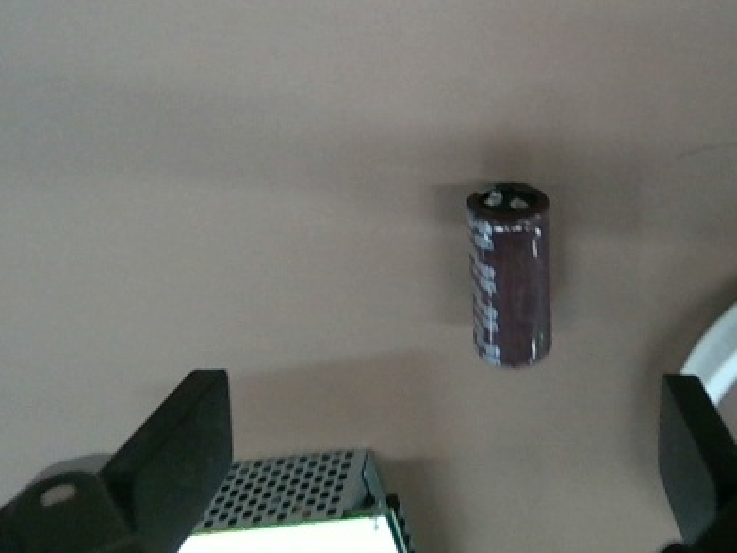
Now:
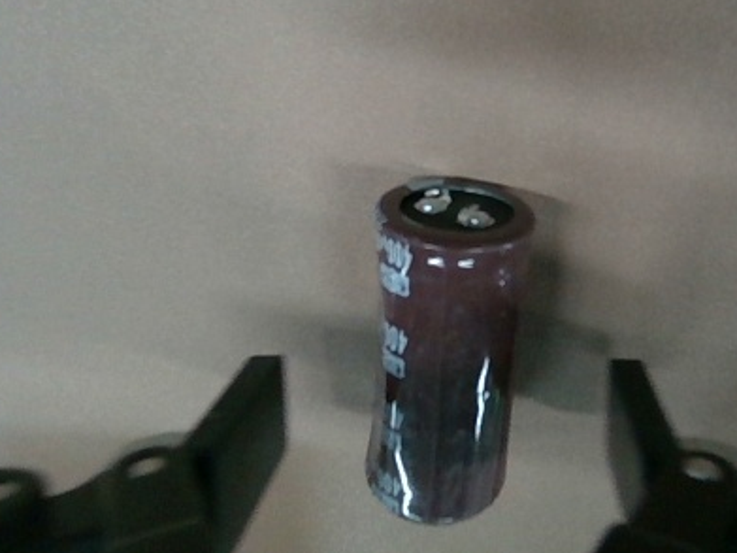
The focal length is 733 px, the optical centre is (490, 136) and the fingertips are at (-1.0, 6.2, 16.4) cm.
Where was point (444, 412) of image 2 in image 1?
[518, 308]
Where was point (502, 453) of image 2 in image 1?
[549, 326]
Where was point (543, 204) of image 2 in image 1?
[551, 190]
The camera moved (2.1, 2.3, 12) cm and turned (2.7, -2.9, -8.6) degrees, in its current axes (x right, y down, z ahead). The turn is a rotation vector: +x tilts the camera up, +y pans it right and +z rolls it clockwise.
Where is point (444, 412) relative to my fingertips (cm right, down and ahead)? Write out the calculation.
Match in image 1: (518, 308)
Lens distortion: small
With the camera's turn undone = (518, 308) rotated by (-2.7, 2.9, 8.6) degrees = (527, 350)
Parallax in x = 527 - 444 = 83 px
Pixels from centre = 527 - 490 = 37 px
Depth = (focal length * move right - pixels from centre * move ahead) / parallax = (733 * 2.1 - 37 * 12) / 83 = (1539.3 - 444) / 83 = 1095.3 / 83 = 13.2 cm
Right of the camera = (x - centre x) * depth / focal length = (444 - 490) * 13.2 / 733 = -0.8 cm
Down from the camera = (y - centre y) * depth / focal length = (412 - 136) * 13.2 / 733 = 5.0 cm
From the fingertips = (right, down, depth) - fingertips = (-0.8, 5.0, 13.2) - (-1.0, 6.2, 16.4) = (0.2, -1.2, -3.2) cm
If I closed now, would that point be between the fingertips? maybe
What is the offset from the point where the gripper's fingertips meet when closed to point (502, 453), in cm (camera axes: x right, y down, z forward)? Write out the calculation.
Match in image 1: (549, 326)
Lens distortion: small
With the camera's turn undone = (549, 326) rotated by (-2.7, 2.9, 8.6) degrees = (555, 374)
Parallax in y = 374 - 453 = -79 px
Pixels from centre = 374 - 136 = 238 px
Depth = (focal length * move down - pixels from centre * move ahead) / parallax = (733 * 2.3 - 238 * 12) / (-79) = (1685.9 - 2856) / (-79) = -1170.1 / (-79) = 14.8 cm
Right of the camera = (x - centre x) * depth / focal length = (502 - 490) * 14.8 / 733 = 0.2 cm
Down from the camera = (y - centre y) * depth / focal length = (453 - 136) * 14.8 / 733 = 6.4 cm
From the fingertips = (right, down, depth) - fingertips = (0.2, 6.4, 14.8) - (-1.0, 6.2, 16.4) = (1.2, 0.2, -1.6) cm
If I closed now, would that point be between the fingertips? yes
